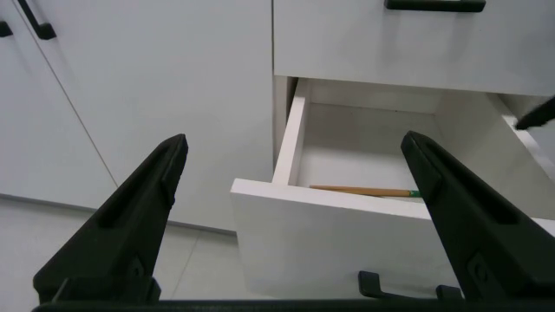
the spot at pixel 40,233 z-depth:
80.6 centimetres
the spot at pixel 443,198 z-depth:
9.8 centimetres
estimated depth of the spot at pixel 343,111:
62.4 centimetres
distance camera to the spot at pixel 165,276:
102.8 centimetres
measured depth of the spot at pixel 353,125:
59.4 centimetres
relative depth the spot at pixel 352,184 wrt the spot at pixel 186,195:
-12.0 centimetres
